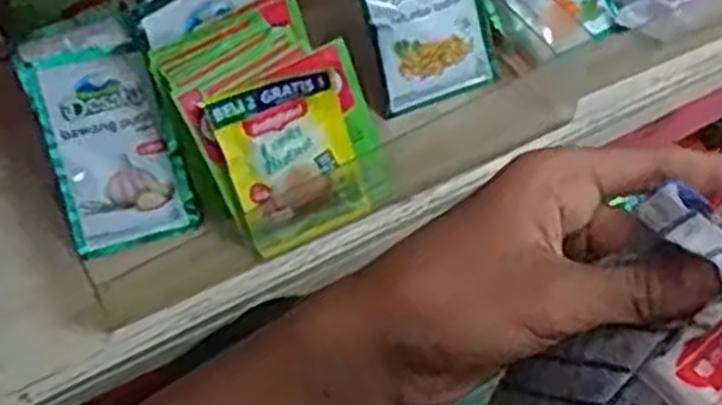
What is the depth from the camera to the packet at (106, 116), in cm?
47.6
